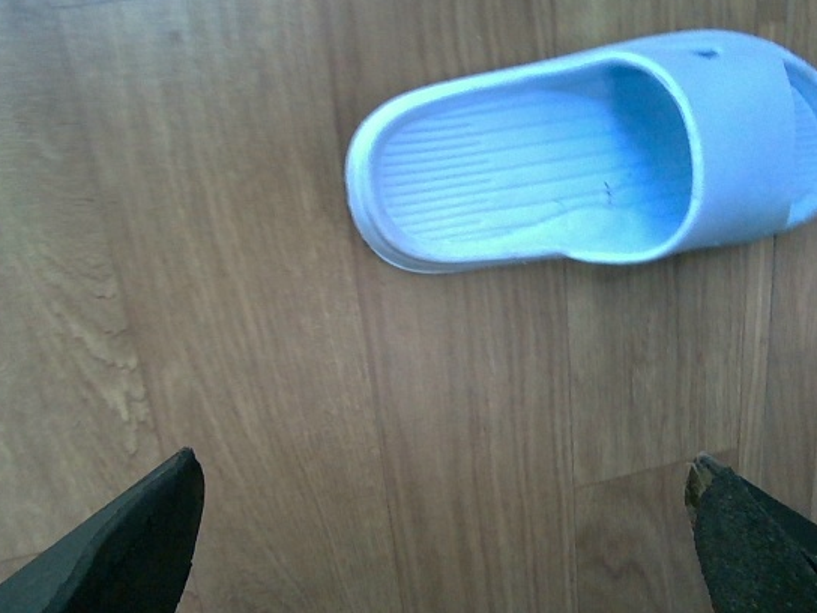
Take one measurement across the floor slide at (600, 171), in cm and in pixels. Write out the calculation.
Actual size ≈ 9.1 cm
Opposite edges: (577, 53), (619, 263)
Size in the image = √((619 - 577)² + (263 - 53)²) = 214 px
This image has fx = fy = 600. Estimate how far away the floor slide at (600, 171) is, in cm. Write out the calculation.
Distance from the camera = focal length × actual size / size in the image = 600 × 9.1 / 214 = 25.5 cm
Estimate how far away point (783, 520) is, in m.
0.081
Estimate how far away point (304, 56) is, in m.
0.263
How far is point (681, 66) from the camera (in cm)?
23.6
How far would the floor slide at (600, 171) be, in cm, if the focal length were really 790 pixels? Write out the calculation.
Distance from the camera = focal length × actual size / size in the image = 790 × 9.1 / 214 = 33.6 cm
